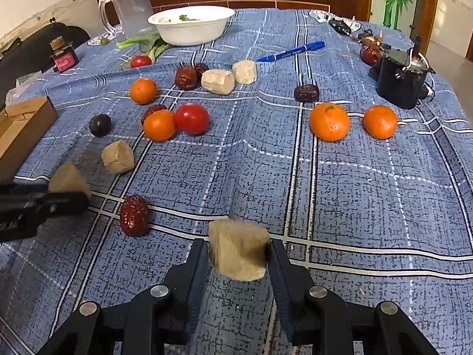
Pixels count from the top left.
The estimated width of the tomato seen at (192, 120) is 31 mm.
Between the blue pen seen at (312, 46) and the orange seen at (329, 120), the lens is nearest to the orange.
